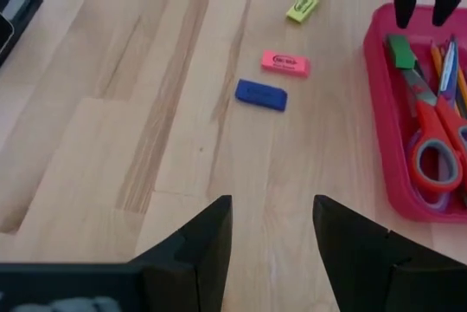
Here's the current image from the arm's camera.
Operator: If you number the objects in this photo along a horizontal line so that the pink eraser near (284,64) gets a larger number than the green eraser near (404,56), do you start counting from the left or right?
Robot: right
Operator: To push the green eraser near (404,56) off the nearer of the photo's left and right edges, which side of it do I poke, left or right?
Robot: left
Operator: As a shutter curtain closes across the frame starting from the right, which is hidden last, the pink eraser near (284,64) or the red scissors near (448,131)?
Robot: the pink eraser
